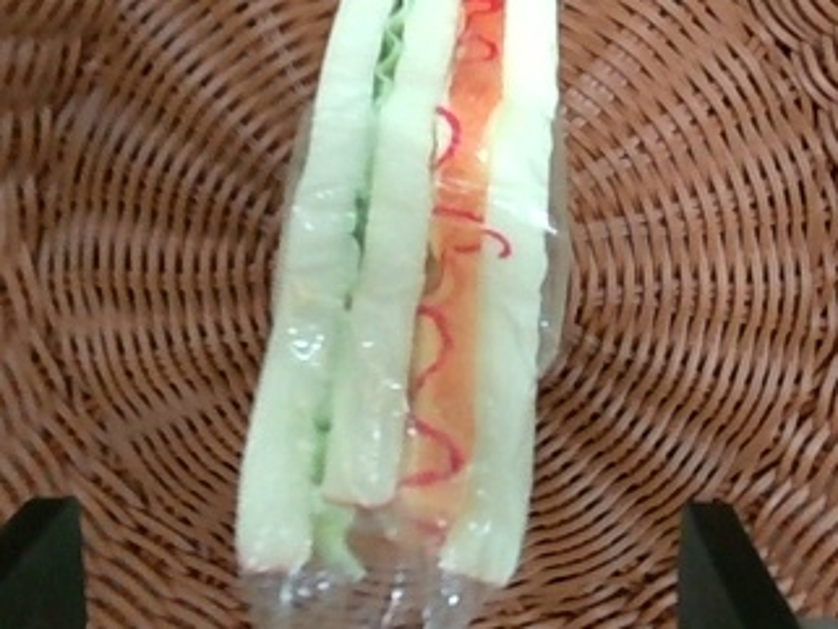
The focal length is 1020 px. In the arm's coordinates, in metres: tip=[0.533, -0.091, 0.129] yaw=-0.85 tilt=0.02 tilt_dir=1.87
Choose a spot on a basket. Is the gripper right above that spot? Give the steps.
Basket: at (92, 76)
Going straight down, the gripper lands at: (389, 512)
Error right in the picture ~ -0.088 m
Error up in the picture ~ 0.067 m
Picture right, in the arm's axes = (cos(yaw), sin(yaw)) = (cos(-0.85), sin(-0.85)) = (0.660, -0.751)
Picture up, in the arm's axes = (-sin(yaw), cos(yaw)) = (0.751, 0.660)
Move = error right * picture right + error up * picture up = -0.088 * (0.660, -0.751) + 0.067 * (0.751, 0.660) = (-0.008, 0.110) m
Goal = tip + move = (0.533, -0.091) + (-0.008, 0.110) = (0.525, 0.019) m
Length of the move = sqrt((-0.008)**2 + 0.110**2) = 0.110 m
Lined up (within 0.02 m)? 0.110 >= 0.02, so no
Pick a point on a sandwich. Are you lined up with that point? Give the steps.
Sandwich: at (405, 285)
Going straight down, the gripper lands at: (389, 512)
Error right in the picture ~ 0.001 m
Error up in the picture ~ 0.032 m
Picture right, in the arm's axes = (cos(yaw), sin(yaw)) = (cos(-0.85), sin(-0.85)) = (0.660, -0.751)
Picture up, in the arm's axes = (-sin(yaw), cos(yaw)) = (0.751, 0.660)
Move = error right * picture right + error up * picture up = 0.001 * (0.660, -0.751) + 0.032 * (0.751, 0.660) = (0.025, 0.020) m
Goal = tip + move = (0.533, -0.091) + (0.025, 0.020) = (0.558, -0.071) m
Length of the move = sqrt(0.025**2 + 0.020**2) = 0.032 m
Lined up (within 0.02 m)? 0.032 >= 0.02, so no
